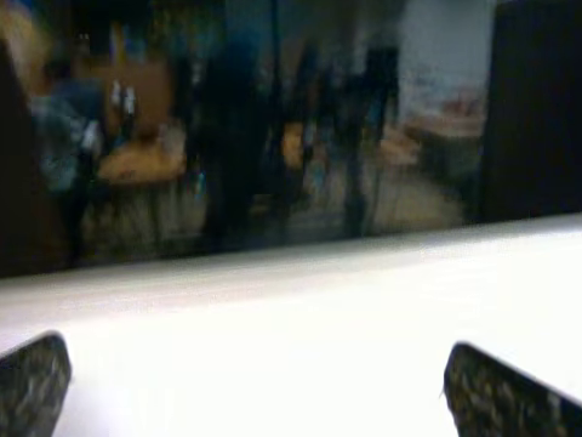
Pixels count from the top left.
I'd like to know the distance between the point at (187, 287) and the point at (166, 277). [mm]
around 33 millimeters

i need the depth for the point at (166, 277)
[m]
around 0.530 meters

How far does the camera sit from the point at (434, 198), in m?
around 0.867 meters

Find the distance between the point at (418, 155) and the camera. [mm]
around 836 millimeters

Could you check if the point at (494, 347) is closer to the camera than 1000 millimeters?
yes

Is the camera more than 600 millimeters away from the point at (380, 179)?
yes

